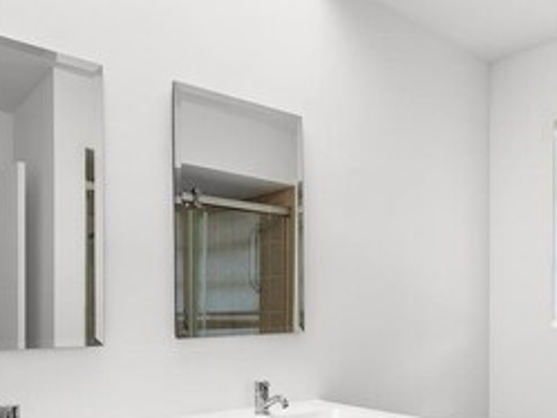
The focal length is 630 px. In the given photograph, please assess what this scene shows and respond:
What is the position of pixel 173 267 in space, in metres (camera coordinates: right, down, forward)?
(-0.32, 0.19, 1.94)

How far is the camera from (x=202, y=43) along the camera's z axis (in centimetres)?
211

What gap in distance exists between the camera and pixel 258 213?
2212 millimetres

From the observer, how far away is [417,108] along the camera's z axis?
285 cm

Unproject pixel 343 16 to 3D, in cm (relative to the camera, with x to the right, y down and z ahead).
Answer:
(26, -74, 258)

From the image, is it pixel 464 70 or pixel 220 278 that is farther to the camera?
pixel 464 70

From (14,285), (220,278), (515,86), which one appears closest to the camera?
(14,285)

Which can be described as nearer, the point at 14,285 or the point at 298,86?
the point at 14,285

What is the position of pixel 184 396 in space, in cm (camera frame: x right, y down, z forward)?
(-29, 59, 192)

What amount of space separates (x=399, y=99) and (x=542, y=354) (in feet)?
4.45

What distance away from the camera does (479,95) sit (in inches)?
126

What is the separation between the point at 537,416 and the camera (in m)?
2.84

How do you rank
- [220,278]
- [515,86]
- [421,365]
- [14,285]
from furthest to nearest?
[515,86]
[421,365]
[220,278]
[14,285]

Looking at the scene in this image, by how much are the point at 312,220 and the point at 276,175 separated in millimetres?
229

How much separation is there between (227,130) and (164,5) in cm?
42

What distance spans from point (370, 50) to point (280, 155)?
0.70m

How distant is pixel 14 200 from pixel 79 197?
0.55 ft

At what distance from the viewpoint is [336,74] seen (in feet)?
8.28

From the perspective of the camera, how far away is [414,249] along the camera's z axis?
2.74 metres

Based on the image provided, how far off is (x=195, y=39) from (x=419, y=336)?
5.03 feet

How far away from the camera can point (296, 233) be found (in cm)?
228

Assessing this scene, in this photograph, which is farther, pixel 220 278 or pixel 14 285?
pixel 220 278

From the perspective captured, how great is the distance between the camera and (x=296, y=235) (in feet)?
7.48
